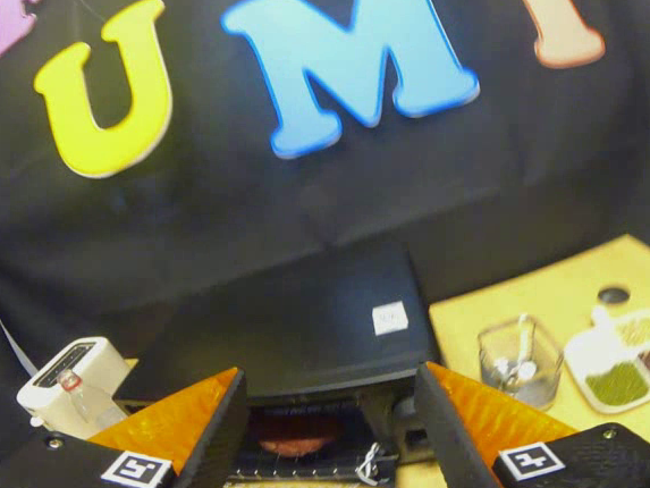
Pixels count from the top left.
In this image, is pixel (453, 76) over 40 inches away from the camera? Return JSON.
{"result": false}
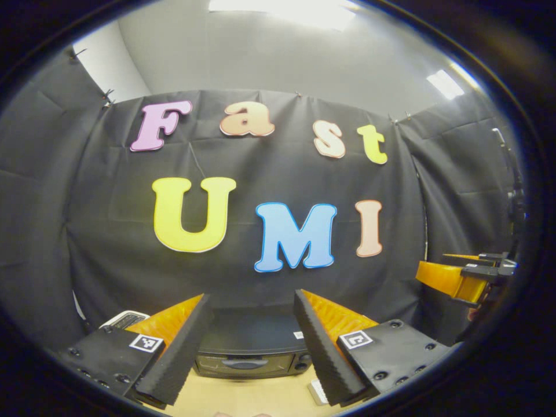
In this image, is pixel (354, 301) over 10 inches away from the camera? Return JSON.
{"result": true}
